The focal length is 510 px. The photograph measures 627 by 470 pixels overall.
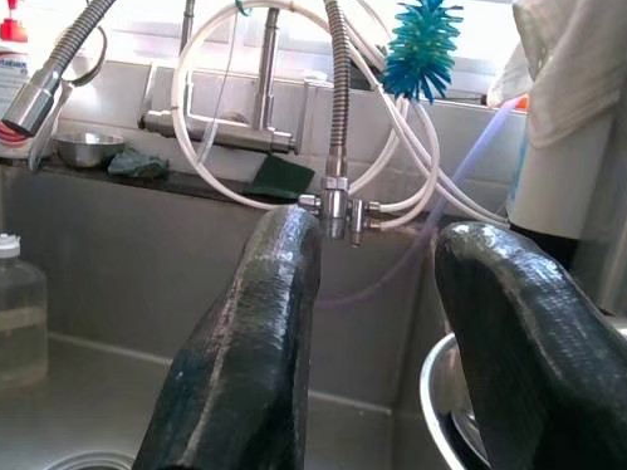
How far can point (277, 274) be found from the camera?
71 millimetres

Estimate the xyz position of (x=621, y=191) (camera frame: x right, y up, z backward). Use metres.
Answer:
(0.203, 0.029, -0.327)

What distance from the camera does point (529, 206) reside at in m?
0.43

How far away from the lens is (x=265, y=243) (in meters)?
0.08

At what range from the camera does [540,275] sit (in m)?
0.07

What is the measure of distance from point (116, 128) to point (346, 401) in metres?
0.44

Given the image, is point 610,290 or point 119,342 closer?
point 610,290

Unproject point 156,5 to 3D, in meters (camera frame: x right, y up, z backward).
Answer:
(-0.212, 0.309, -0.665)

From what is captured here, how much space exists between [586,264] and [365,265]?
0.774 ft

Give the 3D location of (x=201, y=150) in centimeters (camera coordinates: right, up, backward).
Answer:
(-11.8, 9.0, -52.6)

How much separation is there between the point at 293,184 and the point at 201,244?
12.6 centimetres

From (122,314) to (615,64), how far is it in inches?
22.64

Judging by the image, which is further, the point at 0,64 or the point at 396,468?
the point at 0,64

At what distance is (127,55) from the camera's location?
2.045ft

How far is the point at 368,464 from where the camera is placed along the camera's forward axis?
0.51 metres

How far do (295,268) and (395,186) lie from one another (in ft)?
1.66

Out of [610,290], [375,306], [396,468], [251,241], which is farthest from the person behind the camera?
[375,306]

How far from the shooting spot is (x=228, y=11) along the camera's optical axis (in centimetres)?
52.4

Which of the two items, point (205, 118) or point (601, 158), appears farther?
point (205, 118)

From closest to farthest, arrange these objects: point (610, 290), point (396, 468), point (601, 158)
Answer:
point (610, 290)
point (601, 158)
point (396, 468)

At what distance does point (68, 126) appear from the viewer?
2.030ft

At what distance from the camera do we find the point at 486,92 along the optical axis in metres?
0.60

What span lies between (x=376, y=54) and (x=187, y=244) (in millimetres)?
300
